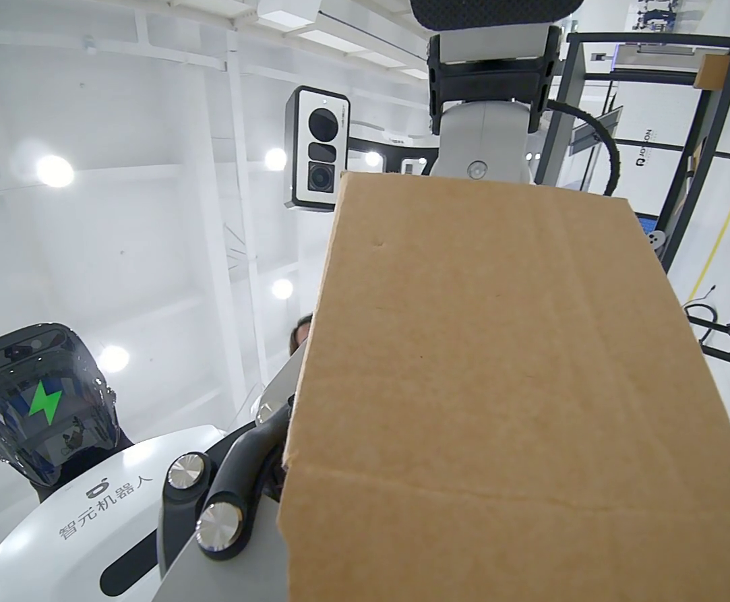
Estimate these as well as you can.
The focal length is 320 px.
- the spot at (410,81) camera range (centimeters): 475.1
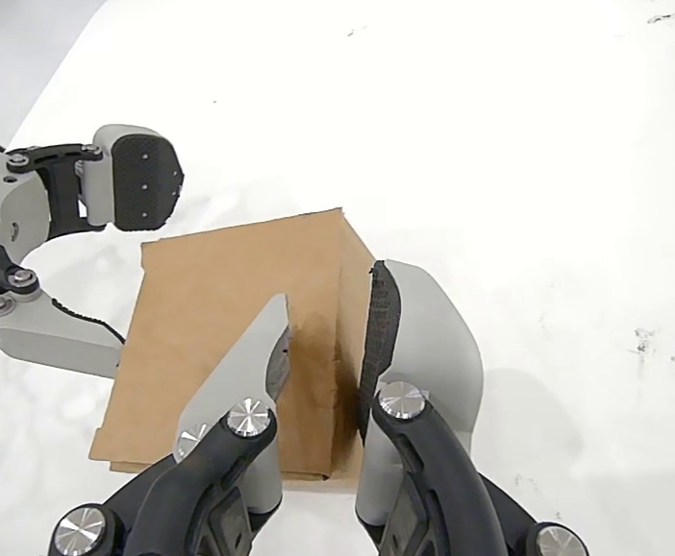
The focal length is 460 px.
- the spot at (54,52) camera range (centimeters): 208.1
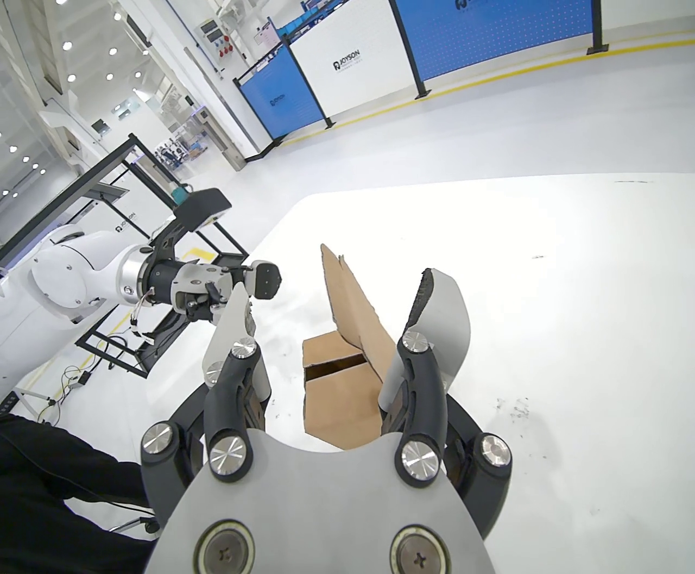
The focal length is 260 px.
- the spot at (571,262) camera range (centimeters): 24.2
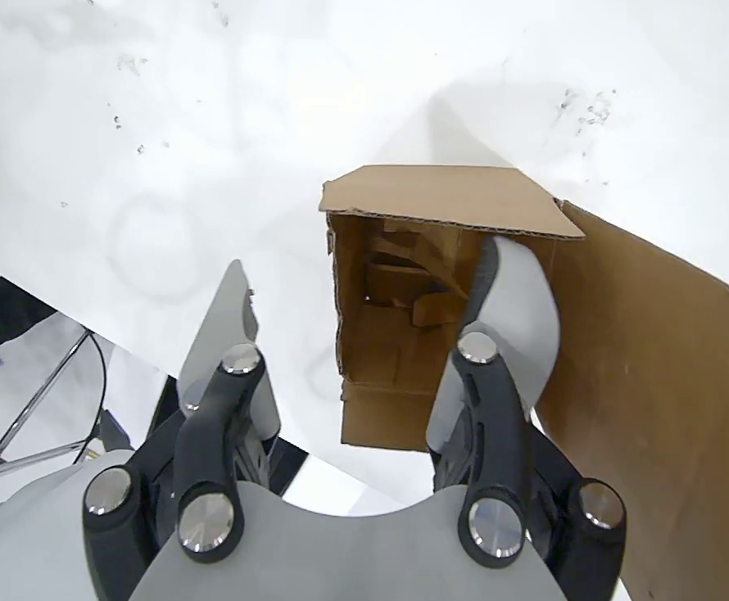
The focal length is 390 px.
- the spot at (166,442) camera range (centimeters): 8.5
